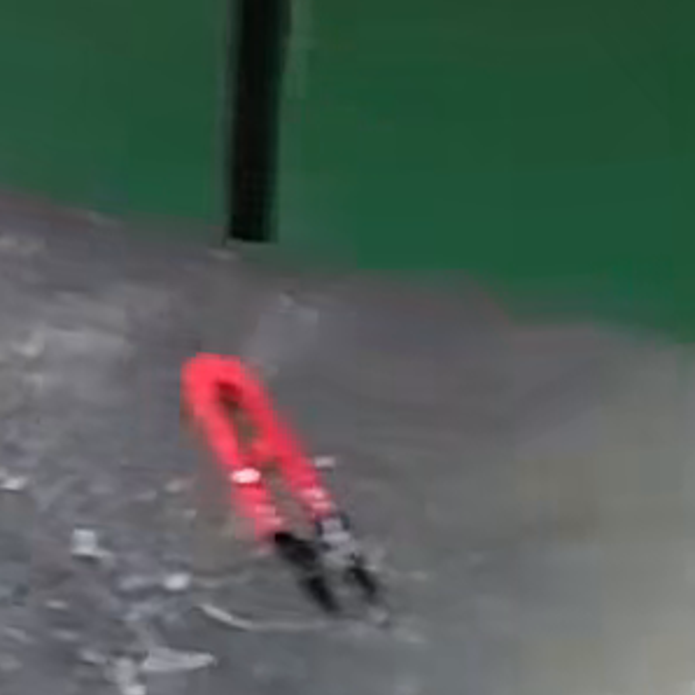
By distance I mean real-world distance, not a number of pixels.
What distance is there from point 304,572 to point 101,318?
4.79 inches

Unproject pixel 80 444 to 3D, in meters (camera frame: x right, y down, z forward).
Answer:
(-0.079, 0.029, 0.497)

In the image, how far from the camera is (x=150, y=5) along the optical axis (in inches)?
55.10

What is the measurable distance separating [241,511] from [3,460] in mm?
72

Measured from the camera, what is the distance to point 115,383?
521 millimetres

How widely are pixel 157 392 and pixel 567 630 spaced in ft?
0.473

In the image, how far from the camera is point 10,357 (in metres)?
0.518

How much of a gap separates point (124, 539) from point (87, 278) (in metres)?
0.110

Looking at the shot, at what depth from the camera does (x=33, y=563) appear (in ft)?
1.516

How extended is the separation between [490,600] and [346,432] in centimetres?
7.3

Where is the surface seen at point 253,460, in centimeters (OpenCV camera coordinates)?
(-2.8, 3.3, 49.4)

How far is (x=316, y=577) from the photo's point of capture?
0.469 m

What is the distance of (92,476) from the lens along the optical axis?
48.8cm

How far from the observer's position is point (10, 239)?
1.838 feet

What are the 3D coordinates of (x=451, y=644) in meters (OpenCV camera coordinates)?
(0.028, 0.081, 0.458)

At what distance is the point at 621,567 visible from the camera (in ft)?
1.585

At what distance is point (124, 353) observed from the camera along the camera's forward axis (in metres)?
0.534

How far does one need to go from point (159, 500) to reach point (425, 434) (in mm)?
88
